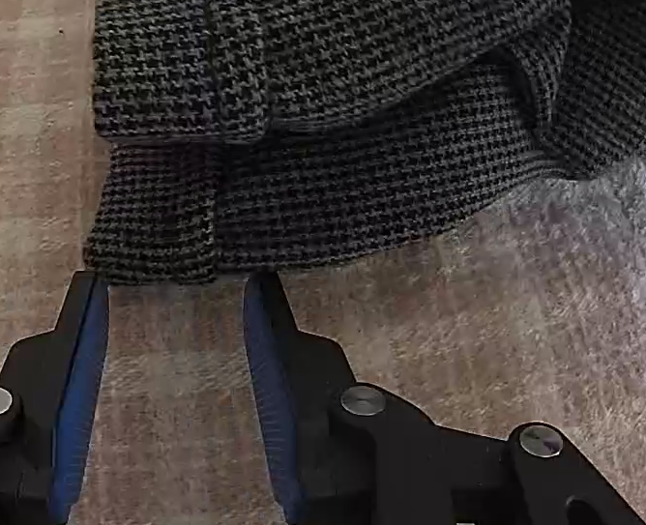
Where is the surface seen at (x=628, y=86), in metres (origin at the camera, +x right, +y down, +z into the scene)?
(0.077, -0.037, 0.129)

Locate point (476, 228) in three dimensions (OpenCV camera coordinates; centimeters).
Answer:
(4.5, -0.8, 17.0)

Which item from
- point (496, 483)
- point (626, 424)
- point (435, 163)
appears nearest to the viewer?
point (496, 483)

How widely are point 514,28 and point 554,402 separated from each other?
0.319 feet

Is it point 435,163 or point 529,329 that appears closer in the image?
point 435,163

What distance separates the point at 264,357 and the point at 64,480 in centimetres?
4.2

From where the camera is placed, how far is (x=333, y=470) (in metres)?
0.079

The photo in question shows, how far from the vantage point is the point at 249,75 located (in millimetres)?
97

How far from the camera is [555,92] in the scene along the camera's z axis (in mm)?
129

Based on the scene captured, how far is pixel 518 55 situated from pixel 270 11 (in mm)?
56

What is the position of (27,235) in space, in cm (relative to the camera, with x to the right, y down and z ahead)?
(-7.6, -0.5, 14.1)

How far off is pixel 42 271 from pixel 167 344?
0.122 feet

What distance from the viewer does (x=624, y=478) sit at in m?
0.147

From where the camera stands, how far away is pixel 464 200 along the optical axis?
0.131 metres

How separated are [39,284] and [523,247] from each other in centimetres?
13.4

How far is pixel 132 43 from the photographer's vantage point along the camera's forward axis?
0.305ft

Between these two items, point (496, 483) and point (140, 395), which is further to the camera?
point (140, 395)

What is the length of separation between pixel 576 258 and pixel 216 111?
0.126 m

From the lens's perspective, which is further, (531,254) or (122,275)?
(531,254)

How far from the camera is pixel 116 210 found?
0.126 metres

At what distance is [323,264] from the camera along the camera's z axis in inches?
5.10

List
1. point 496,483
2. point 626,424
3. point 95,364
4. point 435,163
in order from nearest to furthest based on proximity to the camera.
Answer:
1. point 496,483
2. point 95,364
3. point 435,163
4. point 626,424

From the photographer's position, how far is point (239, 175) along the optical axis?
12.0 cm
